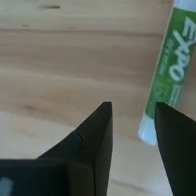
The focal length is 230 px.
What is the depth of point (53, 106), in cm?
17.7
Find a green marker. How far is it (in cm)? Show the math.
Position in the image: (175, 63)
Opposite edges: (165, 35), (195, 45)
Size in pixels = √((195 - 165)² + (45 - 35)²) = 32 px
Real size ≈ 1.6 cm
Distance from the camera = focal length · real size / size in pixels = 230 · 1.6 / 32 = 11.5 cm
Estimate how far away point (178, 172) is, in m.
0.077
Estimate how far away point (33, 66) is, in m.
0.172
